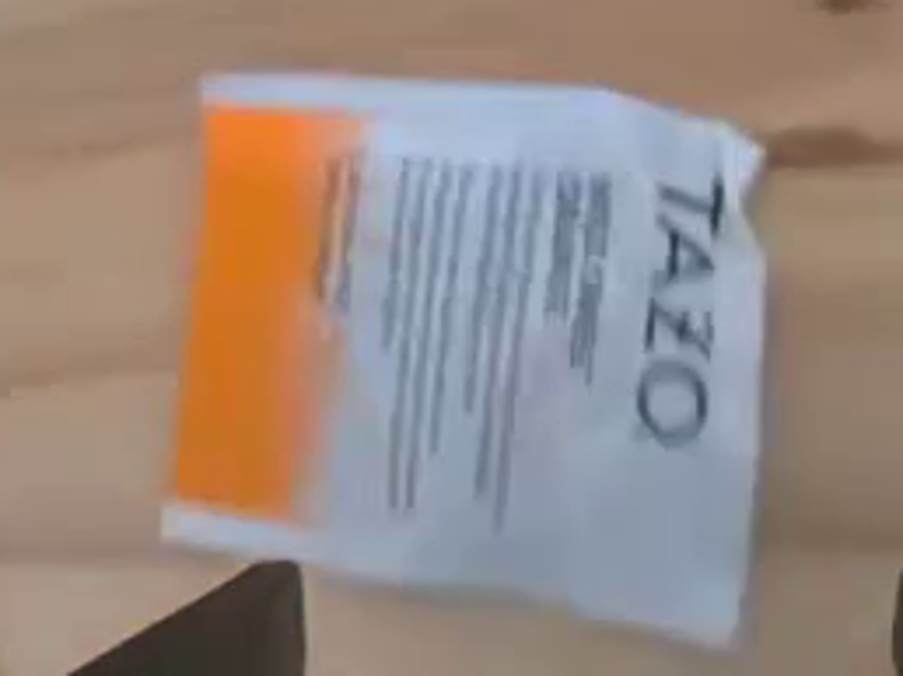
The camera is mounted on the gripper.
What's the depth to the white-and-orange tea packet at (470, 369)?
15.2 centimeters
Am I right that the white-and-orange tea packet at (470, 369) is wider than 4 centimeters?
Yes
